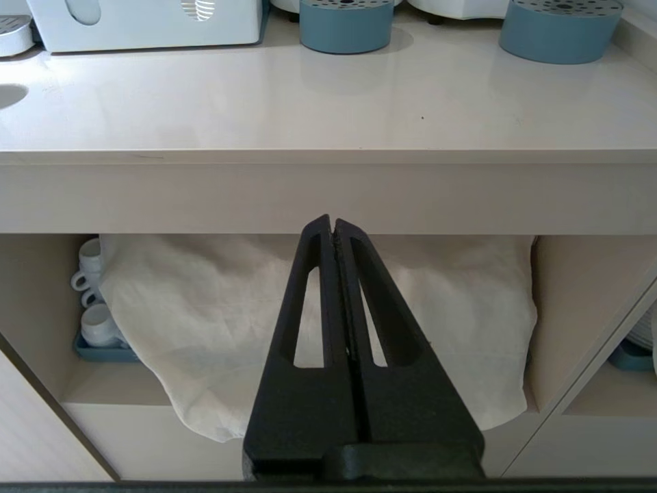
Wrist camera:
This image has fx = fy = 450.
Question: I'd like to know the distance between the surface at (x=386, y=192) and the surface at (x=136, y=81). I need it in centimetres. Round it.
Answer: 31cm

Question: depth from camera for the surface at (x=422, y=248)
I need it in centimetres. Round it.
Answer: Roughly 69cm from the viewpoint.

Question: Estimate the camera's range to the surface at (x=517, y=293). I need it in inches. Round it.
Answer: 28in, roughly.

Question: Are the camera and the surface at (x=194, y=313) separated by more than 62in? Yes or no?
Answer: No

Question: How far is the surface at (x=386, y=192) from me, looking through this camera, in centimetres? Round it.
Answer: I'd estimate 42cm.

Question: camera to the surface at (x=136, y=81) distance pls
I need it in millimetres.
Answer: Estimated at 486mm.

